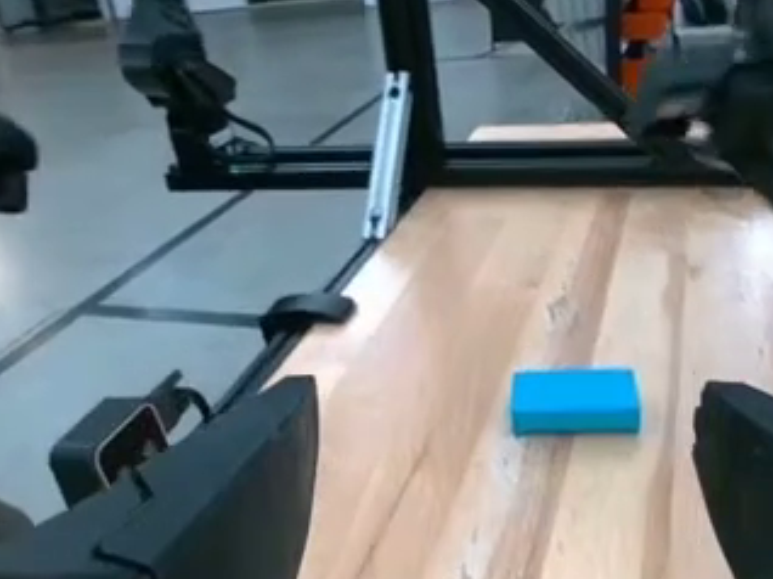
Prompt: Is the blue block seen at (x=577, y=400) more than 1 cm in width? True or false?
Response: True.

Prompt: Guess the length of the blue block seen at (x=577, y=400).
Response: 6.1 cm.

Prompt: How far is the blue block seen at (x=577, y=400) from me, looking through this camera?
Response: 38.3 cm.

